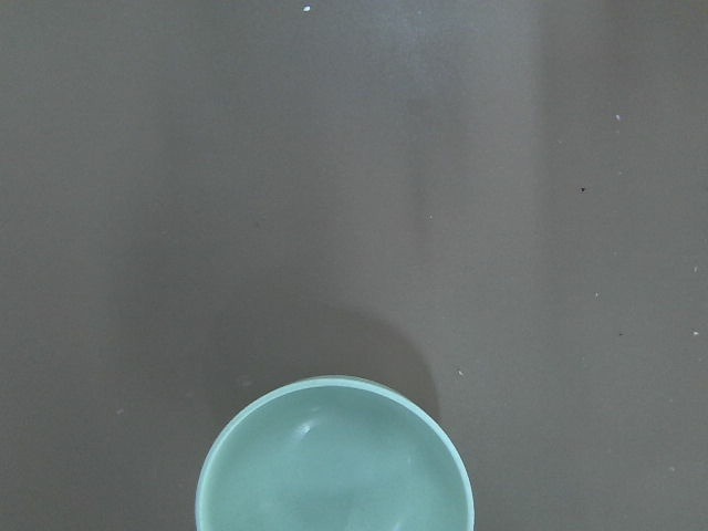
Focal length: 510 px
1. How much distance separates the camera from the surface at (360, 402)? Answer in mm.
Estimated at 279 mm.
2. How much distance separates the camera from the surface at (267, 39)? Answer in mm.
Estimated at 283 mm.
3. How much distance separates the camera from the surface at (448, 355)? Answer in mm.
Estimated at 295 mm.
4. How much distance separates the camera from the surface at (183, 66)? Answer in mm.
Estimated at 286 mm.
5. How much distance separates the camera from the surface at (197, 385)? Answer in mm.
Estimated at 300 mm.
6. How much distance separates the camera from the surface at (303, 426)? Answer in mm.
Estimated at 293 mm.
